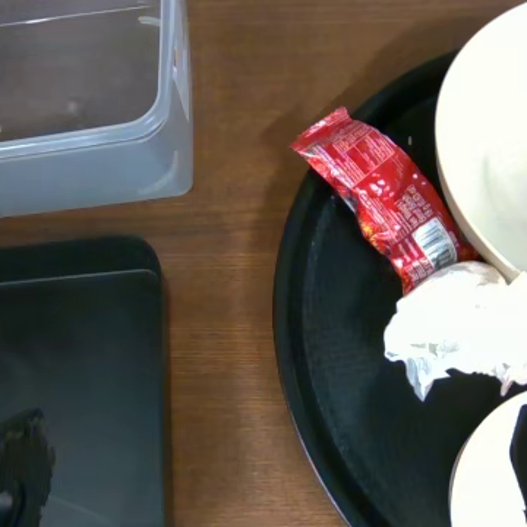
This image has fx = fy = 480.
[request] Suppose the white tissue located at 461,327 leans over sideways onto the red sachet wrapper located at 353,155. Which side of the white tissue located at 461,327 should be propped, left or right, camera's view?
[reply] left
[request] Which way do you tap the red sachet wrapper located at 353,155, left or right in this view, to open the gap between it and the white tissue located at 461,327?
[reply] left
